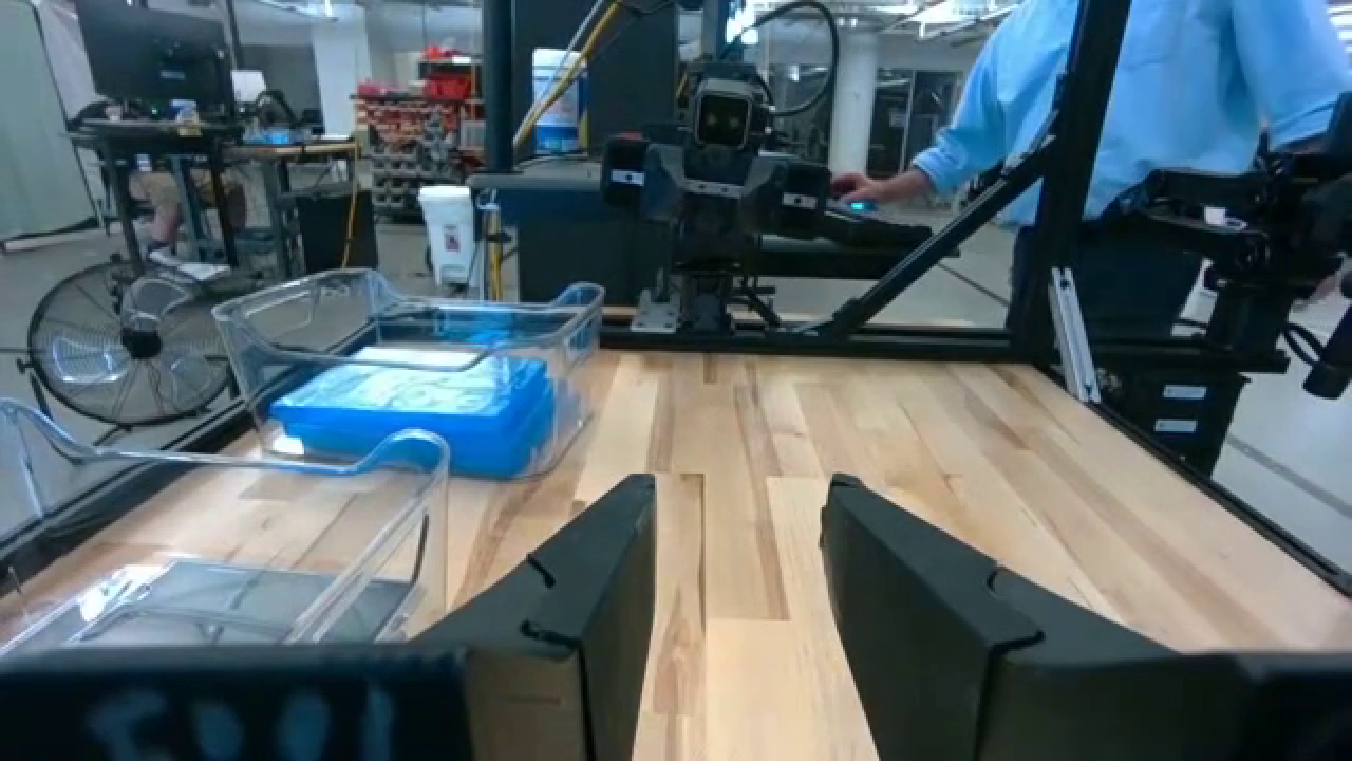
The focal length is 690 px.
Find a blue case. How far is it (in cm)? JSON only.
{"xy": [480, 404], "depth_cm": 43.6}
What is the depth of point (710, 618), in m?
0.329
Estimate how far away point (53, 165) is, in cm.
445.6
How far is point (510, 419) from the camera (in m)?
0.438
